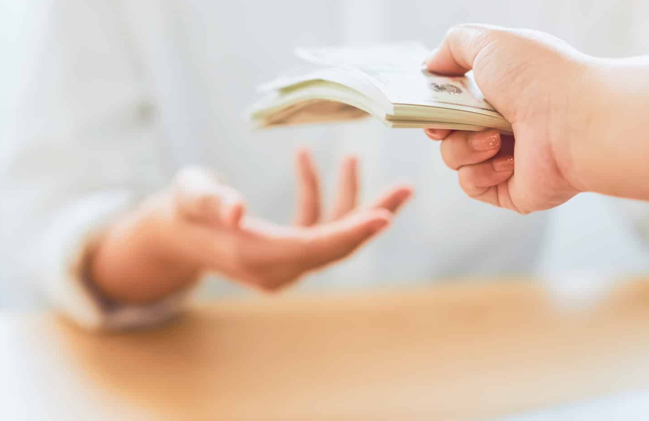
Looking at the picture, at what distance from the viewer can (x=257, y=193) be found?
3.46 feet

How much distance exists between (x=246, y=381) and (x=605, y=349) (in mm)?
304

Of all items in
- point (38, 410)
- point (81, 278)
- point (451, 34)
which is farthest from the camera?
point (81, 278)

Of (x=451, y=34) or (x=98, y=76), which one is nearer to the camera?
(x=451, y=34)

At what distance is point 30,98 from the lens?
937 millimetres

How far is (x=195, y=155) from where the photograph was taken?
1.08 m

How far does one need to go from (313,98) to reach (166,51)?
53 centimetres

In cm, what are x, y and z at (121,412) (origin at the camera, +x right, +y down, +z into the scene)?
(-15, 15, 67)

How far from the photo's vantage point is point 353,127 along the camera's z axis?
3.36ft

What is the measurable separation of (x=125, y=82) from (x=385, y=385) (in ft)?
1.53

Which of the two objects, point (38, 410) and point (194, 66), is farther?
point (194, 66)

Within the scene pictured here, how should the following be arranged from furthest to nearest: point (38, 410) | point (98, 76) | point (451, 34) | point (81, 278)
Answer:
point (98, 76), point (81, 278), point (38, 410), point (451, 34)

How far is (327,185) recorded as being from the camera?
1.04 m

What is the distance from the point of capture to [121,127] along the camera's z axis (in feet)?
3.23

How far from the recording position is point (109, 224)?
872mm

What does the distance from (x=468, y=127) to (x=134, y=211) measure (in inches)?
19.5

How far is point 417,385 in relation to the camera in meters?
0.72

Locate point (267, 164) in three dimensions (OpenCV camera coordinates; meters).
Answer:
(-0.06, -0.05, 1.04)

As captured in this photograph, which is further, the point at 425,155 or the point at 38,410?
the point at 425,155

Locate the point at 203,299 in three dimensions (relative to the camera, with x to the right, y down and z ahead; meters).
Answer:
(-0.13, 0.10, 1.01)

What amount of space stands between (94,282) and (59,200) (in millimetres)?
139

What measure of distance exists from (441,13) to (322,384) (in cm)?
49

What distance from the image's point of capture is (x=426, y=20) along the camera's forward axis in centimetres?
103
